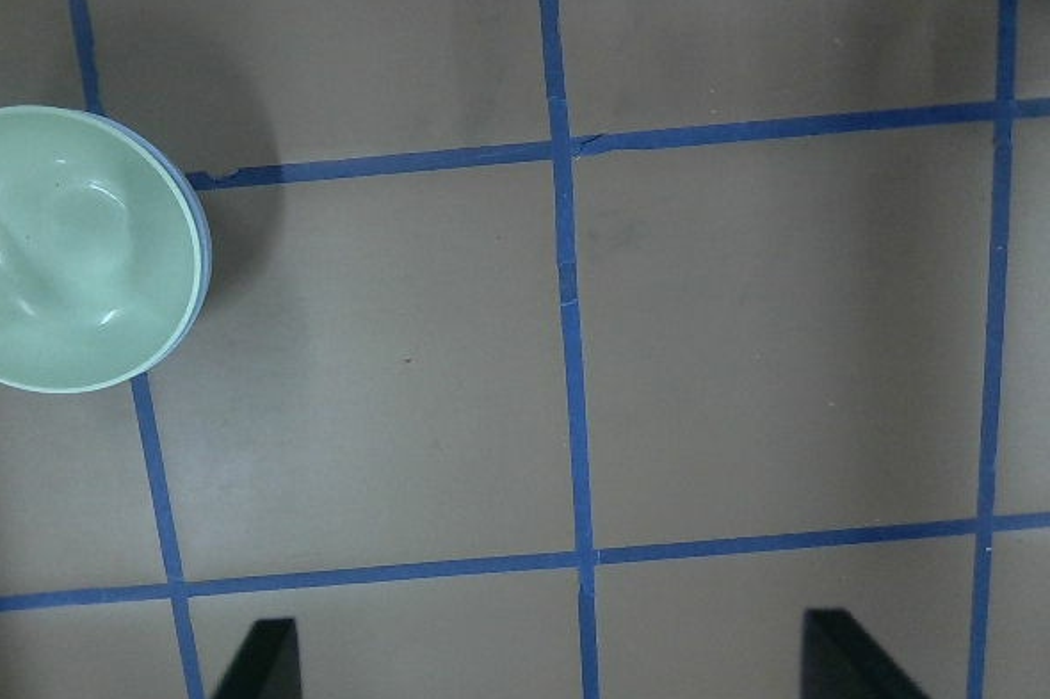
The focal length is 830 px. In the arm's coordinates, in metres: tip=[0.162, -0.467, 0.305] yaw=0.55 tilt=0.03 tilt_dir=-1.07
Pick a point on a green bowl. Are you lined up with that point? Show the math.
Green bowl: at (45, 248)
Going straight down, the gripper lands at: (507, 358)
Error right in the picture ≈ -0.245 m
Error up in the picture ≈ 0.068 m
Picture right, in the arm's axes = (cos(yaw), sin(yaw)) = (cos(0.55), sin(0.55)) = (0.853, 0.523)
Picture up, in the arm's axes = (-sin(yaw), cos(yaw)) = (-0.523, 0.853)
Move = error right * picture right + error up * picture up = -0.245 * (0.853, 0.523) + 0.068 * (-0.523, 0.853) = (-0.245, -0.070) m
Goal = tip + move = (0.162, -0.467) + (-0.245, -0.070) = (-0.083, -0.537) m
Distance to move = sqrt((-0.245)^2 + (-0.070)^2) = 0.255 m
Lined up (within 0.02 m)? 0.255 >= 0.02, so no
